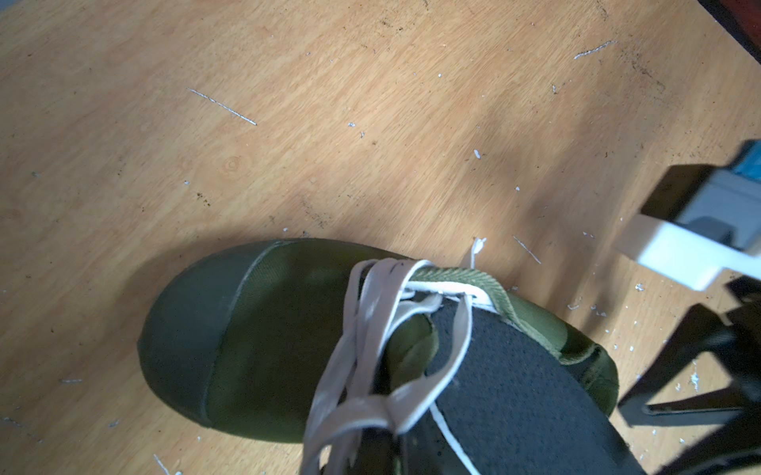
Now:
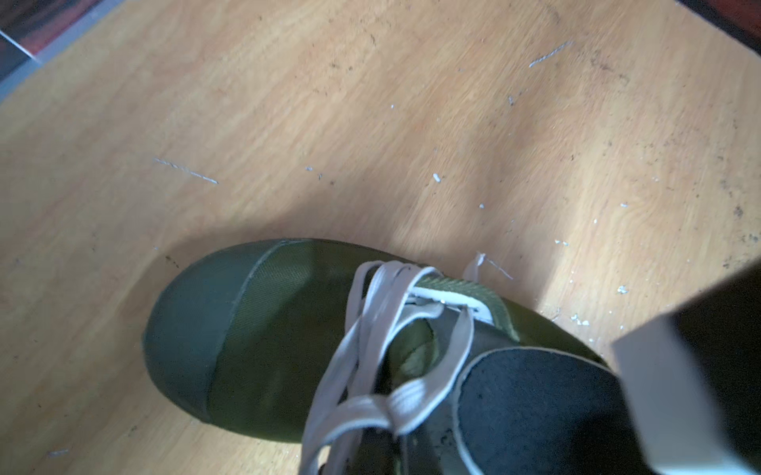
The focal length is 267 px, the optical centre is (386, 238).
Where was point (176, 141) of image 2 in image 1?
[215, 74]
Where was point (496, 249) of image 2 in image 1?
[527, 233]
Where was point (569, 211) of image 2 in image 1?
[599, 206]
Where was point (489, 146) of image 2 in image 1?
[530, 131]
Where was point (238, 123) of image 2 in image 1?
[282, 66]
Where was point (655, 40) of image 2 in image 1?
[692, 53]
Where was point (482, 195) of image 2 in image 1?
[519, 178]
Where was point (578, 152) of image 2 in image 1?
[611, 150]
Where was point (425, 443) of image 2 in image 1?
on the gripper
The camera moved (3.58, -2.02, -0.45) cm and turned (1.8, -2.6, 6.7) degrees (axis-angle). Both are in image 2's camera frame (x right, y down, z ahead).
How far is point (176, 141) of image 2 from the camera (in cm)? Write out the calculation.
Same point in image 1: (215, 74)
Lens distortion: small, but non-square pixels can throw off triangulation
Estimated depth: about 20.5 cm
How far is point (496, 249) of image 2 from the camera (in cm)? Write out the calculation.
Same point in image 1: (527, 233)
Lens distortion: small
With the camera's turn undone = (527, 233) rotated by (-1.8, 2.6, -6.7) degrees = (542, 224)
Disparity in x = 542 - 496 = 46 px
Pixels from centre = 542 - 386 = 156 px
Depth = (focal length * move right - pixels from centre * move ahead) / disparity = (267 * 3.58 - 156 * (-0.45)) / 46 = (955.86 - (-70.2)) / 46 = 1026.06 / 46 = 22.3 cm
